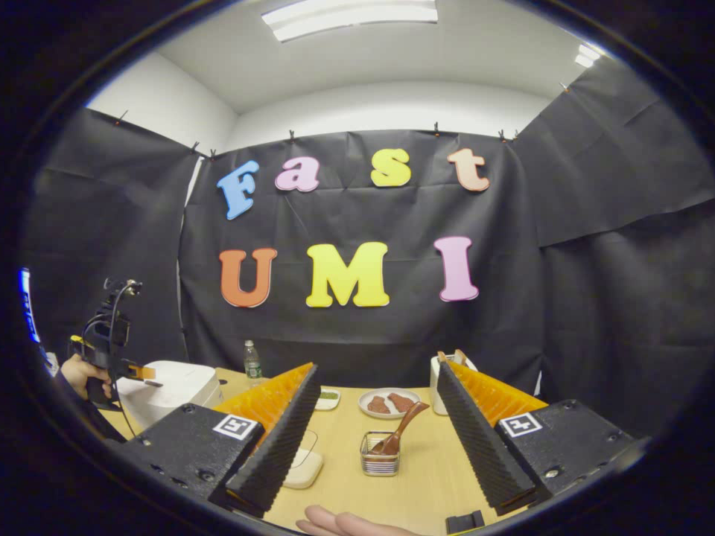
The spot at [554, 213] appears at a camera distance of 77.5 centimetres.
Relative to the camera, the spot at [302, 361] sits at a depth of 94.9 centimetres.
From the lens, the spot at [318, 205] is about 108.7 centimetres away.
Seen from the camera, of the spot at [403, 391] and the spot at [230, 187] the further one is the spot at [230, 187].
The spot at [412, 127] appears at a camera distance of 131.1 centimetres.
